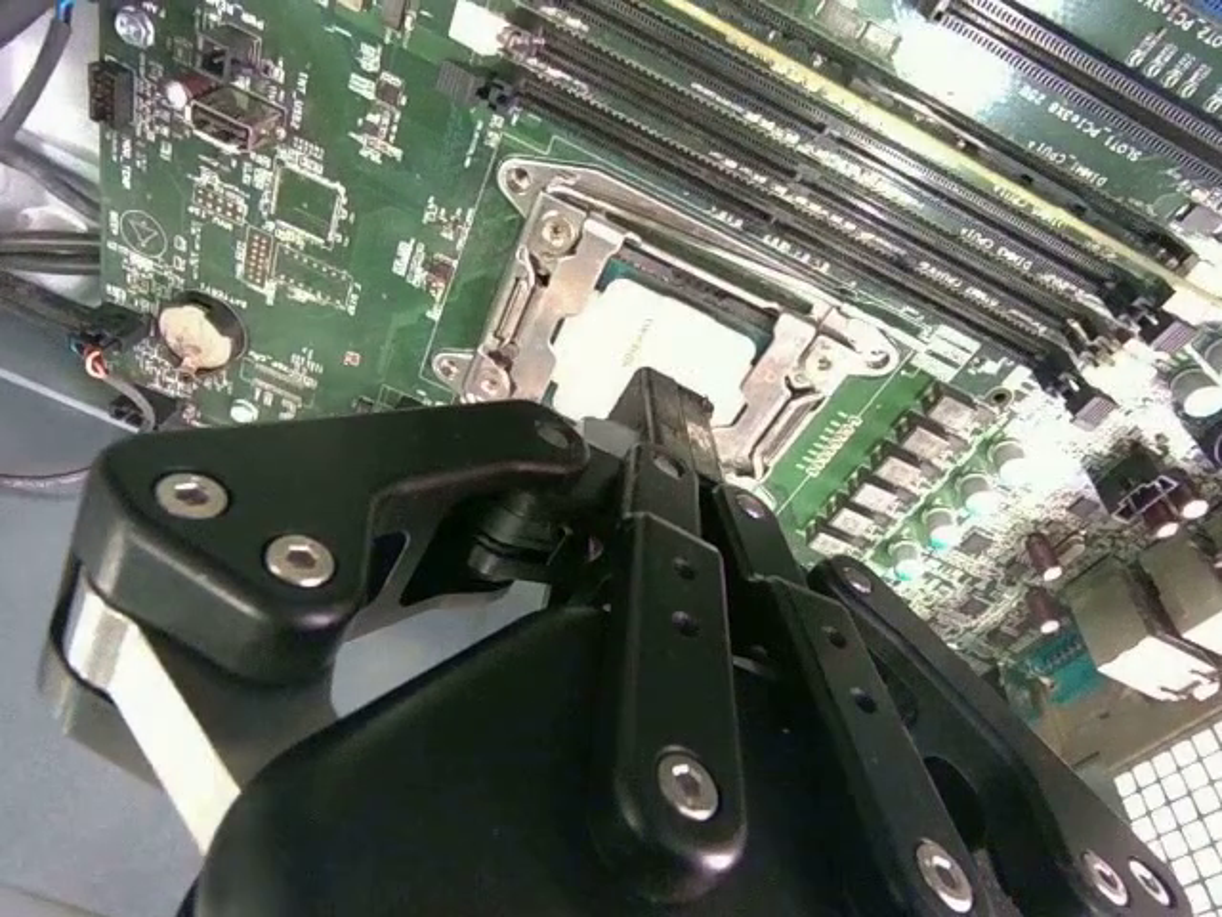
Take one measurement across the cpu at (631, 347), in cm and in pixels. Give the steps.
True size ≈ 5.0 cm
Edge pixels: (552, 347), (757, 349)
Size in pixels = √((757 - 552)² + (349 - 347)²) = 205 px
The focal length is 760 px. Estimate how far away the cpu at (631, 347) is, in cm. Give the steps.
Distance from the camera = focal length × true size / size in pixels = 760 × 5.0 / 205 = 18.5 cm
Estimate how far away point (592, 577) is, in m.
0.10
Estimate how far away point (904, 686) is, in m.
0.11
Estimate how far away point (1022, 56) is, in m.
0.14
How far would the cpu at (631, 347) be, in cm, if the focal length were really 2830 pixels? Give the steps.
Distance from the camera = focal length × true size / size in pixels = 2830 × 5.0 / 205 = 69.0 cm
